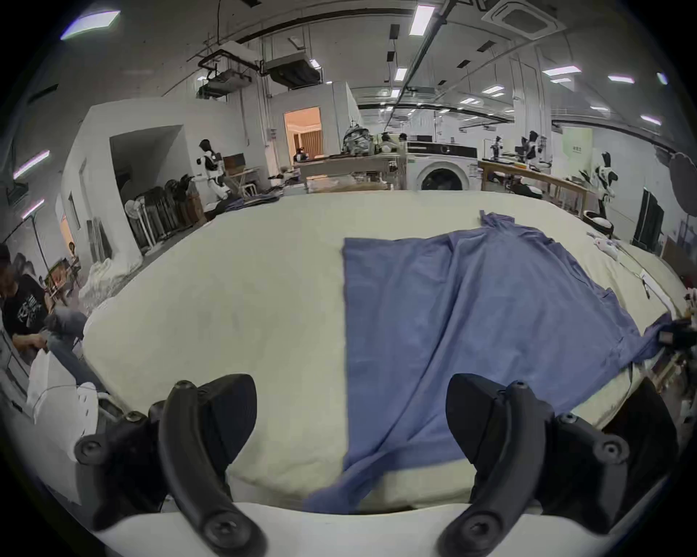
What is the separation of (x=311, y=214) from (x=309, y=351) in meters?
0.560

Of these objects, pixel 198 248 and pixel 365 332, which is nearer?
pixel 365 332

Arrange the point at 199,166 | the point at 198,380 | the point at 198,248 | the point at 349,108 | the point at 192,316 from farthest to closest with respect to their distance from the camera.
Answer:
the point at 349,108
the point at 199,166
the point at 198,248
the point at 192,316
the point at 198,380

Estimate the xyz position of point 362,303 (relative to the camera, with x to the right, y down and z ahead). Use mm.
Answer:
(19, 37, 305)

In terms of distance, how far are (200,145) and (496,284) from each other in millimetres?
4247

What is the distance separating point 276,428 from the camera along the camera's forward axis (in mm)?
161

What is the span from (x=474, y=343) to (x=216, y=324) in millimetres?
376

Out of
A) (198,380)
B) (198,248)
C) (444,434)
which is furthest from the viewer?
(198,248)

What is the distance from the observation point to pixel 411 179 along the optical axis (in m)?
1.420

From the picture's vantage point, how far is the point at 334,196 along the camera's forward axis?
954mm

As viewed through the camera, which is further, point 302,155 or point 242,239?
point 302,155

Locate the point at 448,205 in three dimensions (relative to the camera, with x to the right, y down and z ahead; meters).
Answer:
(0.389, -0.286, 0.716)

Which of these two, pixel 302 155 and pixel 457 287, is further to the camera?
pixel 302 155

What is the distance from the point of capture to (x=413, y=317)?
0.274 m

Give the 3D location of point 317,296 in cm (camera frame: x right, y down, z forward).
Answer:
(-5.0, 2.8, 32.7)

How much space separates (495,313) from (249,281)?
1.420 feet

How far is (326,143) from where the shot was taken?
529.4cm

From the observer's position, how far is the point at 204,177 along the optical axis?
8.859ft

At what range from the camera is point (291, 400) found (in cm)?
18.7

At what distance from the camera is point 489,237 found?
1.489 ft

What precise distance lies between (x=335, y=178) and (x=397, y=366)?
208.7cm

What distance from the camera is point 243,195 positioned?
11.878ft

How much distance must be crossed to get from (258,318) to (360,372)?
6.92 inches
